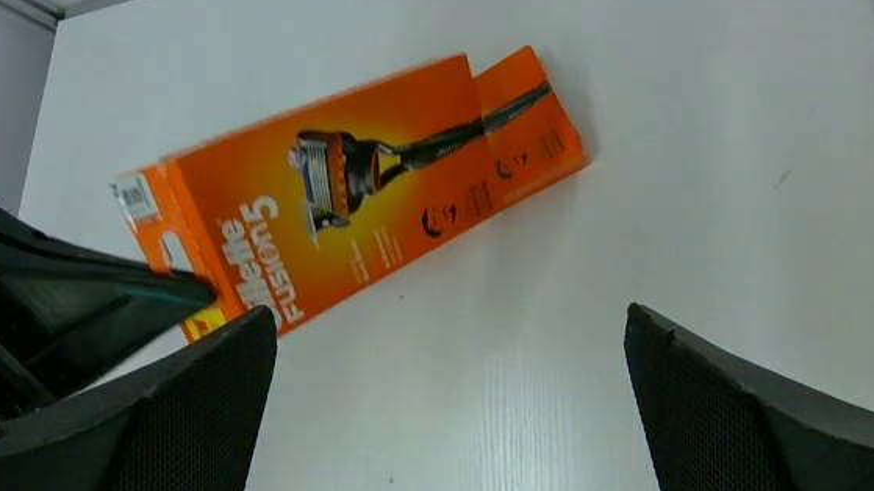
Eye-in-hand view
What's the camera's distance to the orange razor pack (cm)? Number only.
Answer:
30.1
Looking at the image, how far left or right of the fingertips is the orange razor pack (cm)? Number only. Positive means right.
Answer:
-7.0
